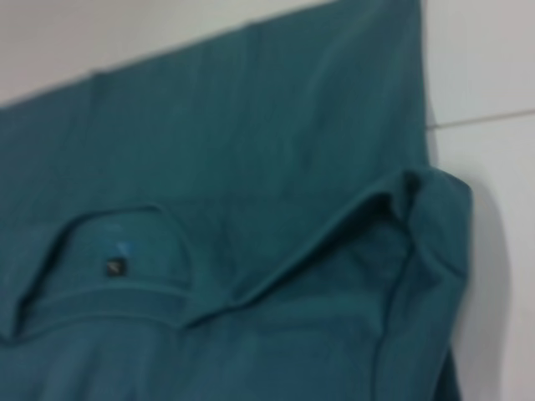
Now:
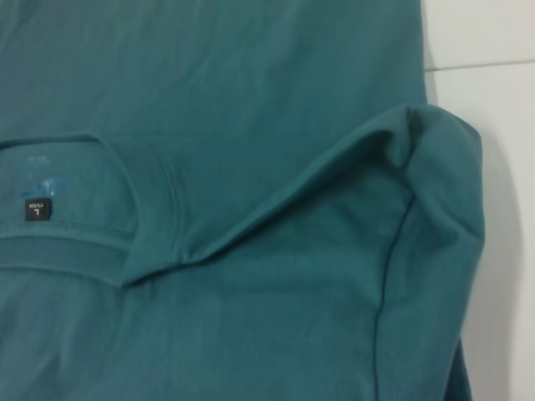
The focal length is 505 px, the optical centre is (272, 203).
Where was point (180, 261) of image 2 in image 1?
[227, 305]
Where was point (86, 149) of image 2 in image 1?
[150, 214]
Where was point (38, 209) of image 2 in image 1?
[115, 267]
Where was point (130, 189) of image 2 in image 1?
[186, 246]
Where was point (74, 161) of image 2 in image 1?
[142, 224]
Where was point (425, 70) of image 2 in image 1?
[427, 128]
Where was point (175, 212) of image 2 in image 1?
[222, 264]
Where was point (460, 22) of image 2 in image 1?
[457, 83]
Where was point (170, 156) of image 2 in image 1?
[217, 216]
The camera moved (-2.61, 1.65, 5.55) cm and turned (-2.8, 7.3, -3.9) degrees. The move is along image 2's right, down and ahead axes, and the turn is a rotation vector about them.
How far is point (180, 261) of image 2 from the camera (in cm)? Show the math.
Same point in image 1: (227, 305)
Lens distortion: small
Corrected for the turn = (227, 305) rotated by (2.8, -7.3, 3.9) degrees = (156, 276)
Shift in x = 156 − 180 = -24 px
Pixels from centre = 156 − 272 = -116 px
Depth = (focal length × move right − pixels from centre × move ahead) ÷ shift = (505 × (-2.61) − (-116) × 5.55) ÷ (-24) = (-1318.05 − (-643.8)) ÷ (-24) = -674.25 ÷ (-24) = 28.1 cm
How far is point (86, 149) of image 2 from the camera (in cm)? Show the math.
Same point in image 1: (150, 214)
Lens distortion: small
Corrected for the turn = (150, 214) rotated by (2.8, -7.3, 3.9) degrees = (80, 178)
Shift in y = 178 − 149 = 29 px
Pixels from centre = 178 − 203 = -25 px
Depth = (focal length × move down − pixels from centre × move ahead) ÷ shift = (505 × 1.65 − (-25) × 5.55) ÷ 29 = (833.25 − (-138.75)) ÷ 29 = 972 ÷ 29 = 33.5 cm
